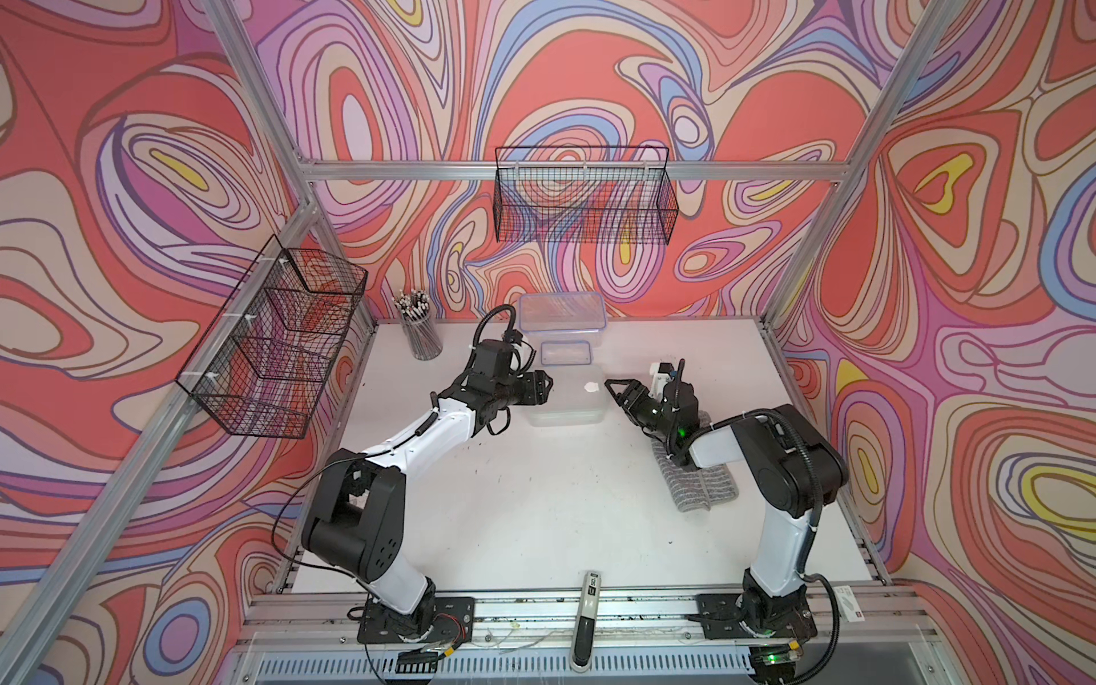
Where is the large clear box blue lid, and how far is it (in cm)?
(542, 316), 124.9 cm
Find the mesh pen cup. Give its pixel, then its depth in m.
(425, 342), 1.093 m
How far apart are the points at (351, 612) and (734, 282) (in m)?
1.18
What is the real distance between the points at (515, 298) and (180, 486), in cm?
80.3
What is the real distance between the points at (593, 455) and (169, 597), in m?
0.75
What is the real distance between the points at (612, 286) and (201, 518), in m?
1.01
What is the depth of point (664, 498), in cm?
88.8
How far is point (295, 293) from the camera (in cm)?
76.5
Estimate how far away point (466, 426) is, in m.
0.62
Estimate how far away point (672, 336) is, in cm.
118.9
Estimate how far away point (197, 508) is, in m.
0.66
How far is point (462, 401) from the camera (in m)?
0.63
